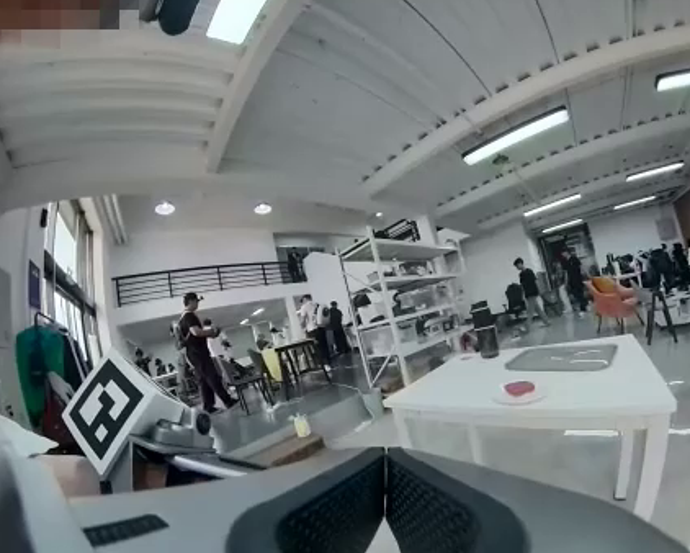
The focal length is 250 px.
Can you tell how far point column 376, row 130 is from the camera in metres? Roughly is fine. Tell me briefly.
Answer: Point column 376, row 130 has a depth from the camera of 2.5 m.
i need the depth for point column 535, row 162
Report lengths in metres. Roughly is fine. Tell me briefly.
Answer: Point column 535, row 162 is at a depth of 3.2 m.
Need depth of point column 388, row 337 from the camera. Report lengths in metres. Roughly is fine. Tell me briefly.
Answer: Seen from the camera, point column 388, row 337 lies at a depth of 2.6 m.
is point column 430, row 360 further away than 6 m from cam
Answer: Nope
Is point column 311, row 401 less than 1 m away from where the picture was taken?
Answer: Nope
